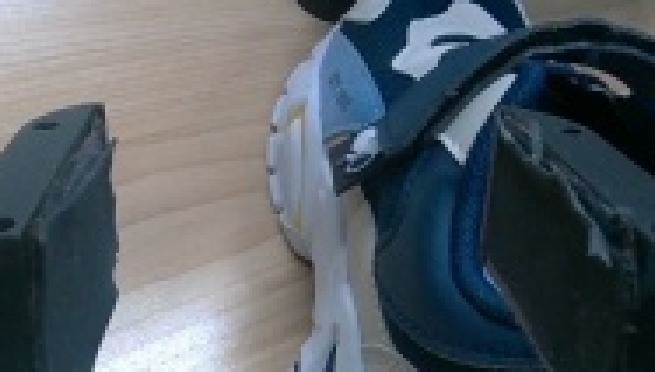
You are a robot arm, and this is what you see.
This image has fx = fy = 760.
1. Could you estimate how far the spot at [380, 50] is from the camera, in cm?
22.0 centimeters
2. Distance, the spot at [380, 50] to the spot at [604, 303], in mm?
148 millimeters
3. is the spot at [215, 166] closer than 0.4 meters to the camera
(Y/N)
Y
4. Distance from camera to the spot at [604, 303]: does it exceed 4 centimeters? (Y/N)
Y
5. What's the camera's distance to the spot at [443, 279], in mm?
137 millimeters
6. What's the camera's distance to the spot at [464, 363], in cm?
12.6 centimeters
